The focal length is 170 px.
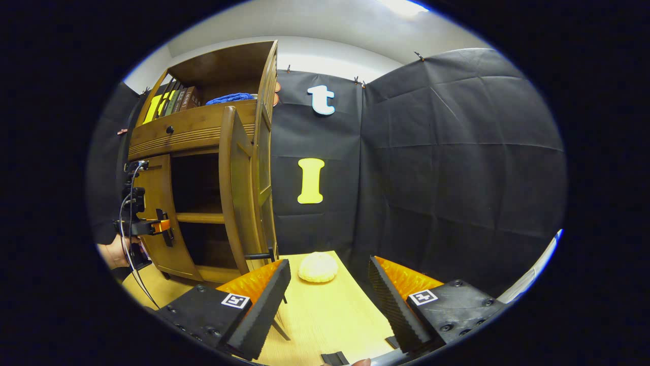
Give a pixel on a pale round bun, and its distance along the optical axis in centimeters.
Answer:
(318,266), 61.9 centimeters

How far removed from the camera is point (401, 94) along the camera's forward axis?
0.81m

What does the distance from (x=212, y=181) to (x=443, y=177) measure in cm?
116.2

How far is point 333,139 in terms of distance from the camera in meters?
1.13

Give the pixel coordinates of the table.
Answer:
(335, 314)

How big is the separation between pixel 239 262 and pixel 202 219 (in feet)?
1.27

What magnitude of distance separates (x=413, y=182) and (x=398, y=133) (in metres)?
0.35

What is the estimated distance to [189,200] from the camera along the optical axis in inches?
25.39

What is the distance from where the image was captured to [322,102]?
1.06 meters

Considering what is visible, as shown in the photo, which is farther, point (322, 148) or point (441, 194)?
point (322, 148)

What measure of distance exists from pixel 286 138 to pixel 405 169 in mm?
759

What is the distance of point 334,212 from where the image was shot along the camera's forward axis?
1210 mm

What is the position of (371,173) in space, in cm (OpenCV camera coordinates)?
(32.1, -10.7, 111.4)

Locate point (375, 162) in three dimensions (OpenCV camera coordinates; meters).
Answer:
(0.339, -0.192, 1.078)

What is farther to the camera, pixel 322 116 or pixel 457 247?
pixel 322 116

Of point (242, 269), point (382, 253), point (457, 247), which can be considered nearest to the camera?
point (242, 269)

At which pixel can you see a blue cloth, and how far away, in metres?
[231, 97], 0.426 metres

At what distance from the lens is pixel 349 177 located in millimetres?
1224

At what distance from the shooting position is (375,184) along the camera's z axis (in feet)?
3.52

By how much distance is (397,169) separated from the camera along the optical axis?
0.88m
